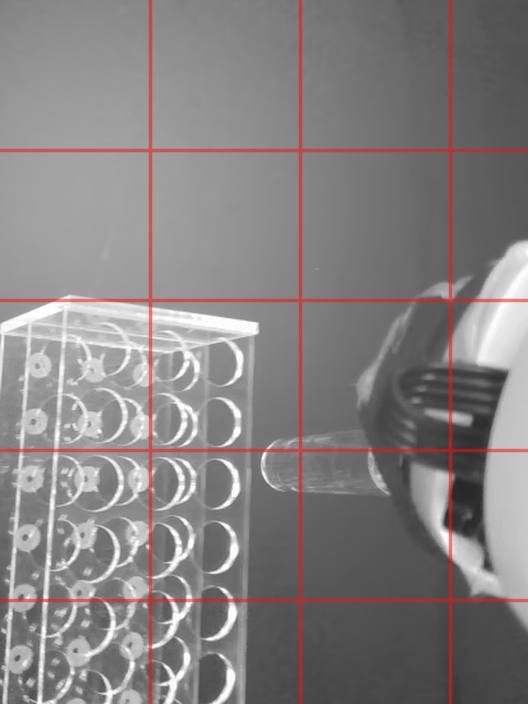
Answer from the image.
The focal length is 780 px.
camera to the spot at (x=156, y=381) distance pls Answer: Seen from the camera, the spot at (x=156, y=381) lies at a depth of 35.7 cm.
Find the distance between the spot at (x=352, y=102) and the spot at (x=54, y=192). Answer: The spot at (x=54, y=192) lies at a distance from the spot at (x=352, y=102) of about 19.5 cm.
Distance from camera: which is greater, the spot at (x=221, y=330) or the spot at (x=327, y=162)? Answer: Comparing the spot at (x=221, y=330) with the spot at (x=327, y=162), the object at greater depth is the spot at (x=327, y=162).
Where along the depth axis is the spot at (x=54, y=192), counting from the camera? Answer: The estimated depth of the spot at (x=54, y=192) from the camera is 34.7 cm.
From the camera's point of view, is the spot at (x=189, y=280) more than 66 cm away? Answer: no
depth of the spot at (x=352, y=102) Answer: The range from the camera to the spot at (x=352, y=102) is 45.5 cm.
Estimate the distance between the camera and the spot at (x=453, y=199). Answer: The distance between the lens and the spot at (x=453, y=199) is 49.8 cm.
